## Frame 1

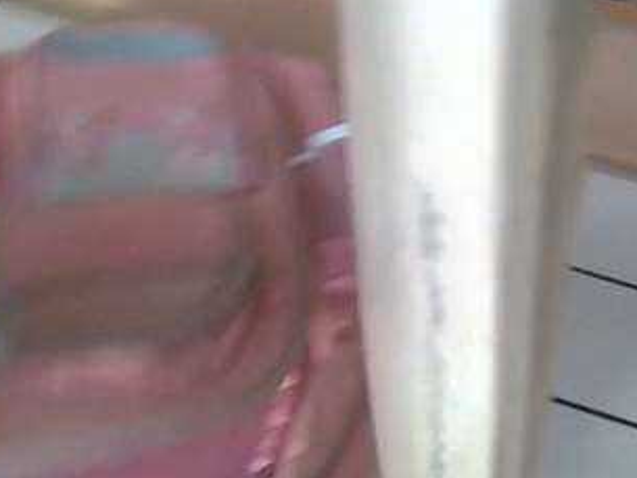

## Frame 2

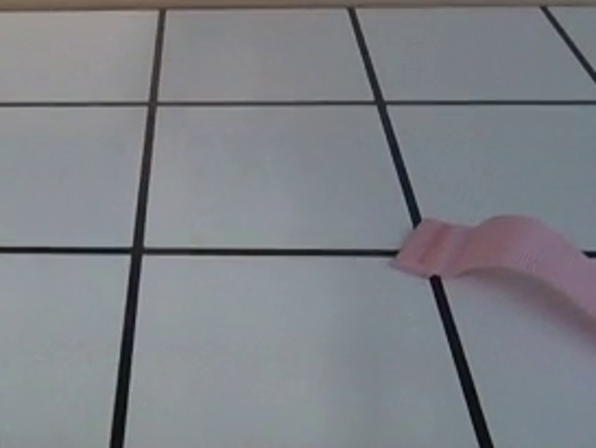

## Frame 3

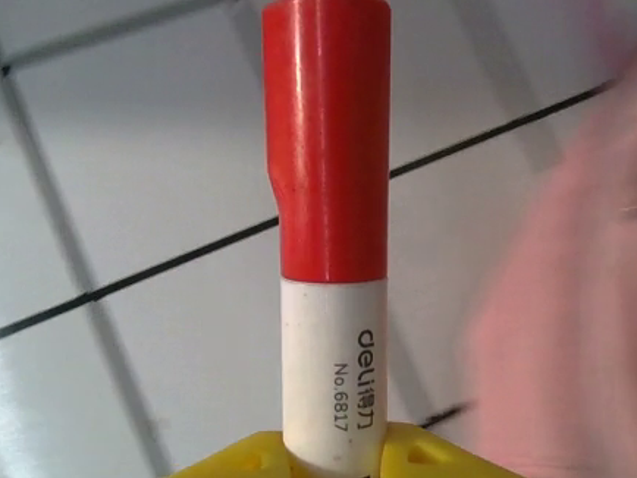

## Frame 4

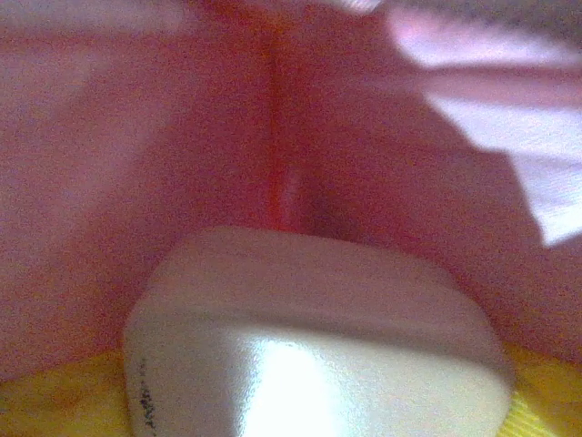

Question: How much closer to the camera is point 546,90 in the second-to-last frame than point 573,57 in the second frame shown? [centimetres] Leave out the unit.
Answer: 16.3

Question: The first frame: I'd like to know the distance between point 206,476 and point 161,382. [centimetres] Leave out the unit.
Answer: 4.8

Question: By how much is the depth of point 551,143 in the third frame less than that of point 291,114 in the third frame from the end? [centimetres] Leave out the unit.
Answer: 11.5

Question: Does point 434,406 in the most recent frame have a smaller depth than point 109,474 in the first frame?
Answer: Yes

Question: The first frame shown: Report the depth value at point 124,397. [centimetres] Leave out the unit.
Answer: 35.3

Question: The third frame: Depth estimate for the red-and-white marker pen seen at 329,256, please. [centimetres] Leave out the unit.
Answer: 7.6

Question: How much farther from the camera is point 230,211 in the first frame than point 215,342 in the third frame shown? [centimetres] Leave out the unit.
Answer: 21.7

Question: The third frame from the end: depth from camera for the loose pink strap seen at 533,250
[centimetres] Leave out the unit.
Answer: 28.9

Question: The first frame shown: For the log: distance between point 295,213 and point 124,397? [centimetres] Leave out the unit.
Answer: 13.9

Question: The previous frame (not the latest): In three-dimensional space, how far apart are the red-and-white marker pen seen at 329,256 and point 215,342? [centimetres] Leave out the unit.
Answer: 15.9

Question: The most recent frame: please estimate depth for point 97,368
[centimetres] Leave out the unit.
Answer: 7.4

